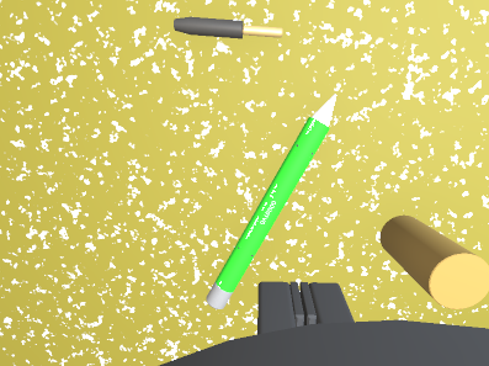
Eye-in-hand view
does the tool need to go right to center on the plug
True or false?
false

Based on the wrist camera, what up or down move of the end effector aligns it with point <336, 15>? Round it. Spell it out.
up: nine centimetres

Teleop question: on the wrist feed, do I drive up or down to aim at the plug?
up

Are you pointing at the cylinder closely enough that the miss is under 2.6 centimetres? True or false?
false

